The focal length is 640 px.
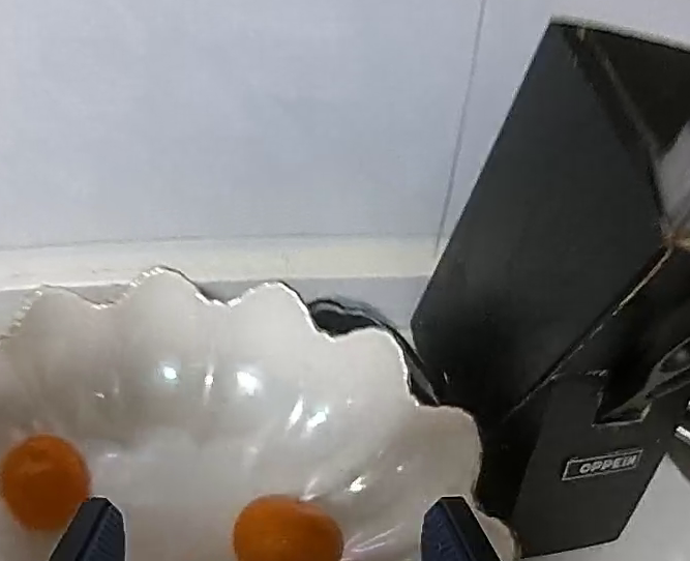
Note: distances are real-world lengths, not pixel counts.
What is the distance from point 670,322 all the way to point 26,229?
0.338 m

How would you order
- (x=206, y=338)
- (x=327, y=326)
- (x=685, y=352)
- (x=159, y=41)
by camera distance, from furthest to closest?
1. (x=327, y=326)
2. (x=206, y=338)
3. (x=159, y=41)
4. (x=685, y=352)

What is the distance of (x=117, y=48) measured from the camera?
295 mm

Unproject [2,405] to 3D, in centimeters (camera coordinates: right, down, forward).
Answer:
(-17.2, 6.1, 28.4)

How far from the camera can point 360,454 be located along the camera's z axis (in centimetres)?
29.7

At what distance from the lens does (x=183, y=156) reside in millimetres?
341

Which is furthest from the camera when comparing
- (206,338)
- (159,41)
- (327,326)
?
(327,326)

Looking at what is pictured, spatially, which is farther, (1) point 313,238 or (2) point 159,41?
(1) point 313,238

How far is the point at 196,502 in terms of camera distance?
0.292 metres

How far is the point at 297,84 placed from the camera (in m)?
0.329

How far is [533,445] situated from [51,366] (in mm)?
237

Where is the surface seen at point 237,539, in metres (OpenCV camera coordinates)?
(-0.044, 0.109, 0.251)

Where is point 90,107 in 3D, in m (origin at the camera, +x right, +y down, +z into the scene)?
(-0.132, -0.094, 0.311)

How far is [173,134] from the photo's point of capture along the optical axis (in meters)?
0.332

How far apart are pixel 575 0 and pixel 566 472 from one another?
0.250 m

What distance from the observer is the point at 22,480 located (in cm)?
25.0

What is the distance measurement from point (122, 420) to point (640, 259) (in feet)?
0.852

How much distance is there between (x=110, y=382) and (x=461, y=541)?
10.15 inches

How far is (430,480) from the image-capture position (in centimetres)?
26.8

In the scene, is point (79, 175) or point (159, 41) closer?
point (159, 41)

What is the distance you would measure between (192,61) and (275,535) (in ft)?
0.760

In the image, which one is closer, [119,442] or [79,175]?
[119,442]

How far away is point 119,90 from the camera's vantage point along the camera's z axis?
1.014 feet
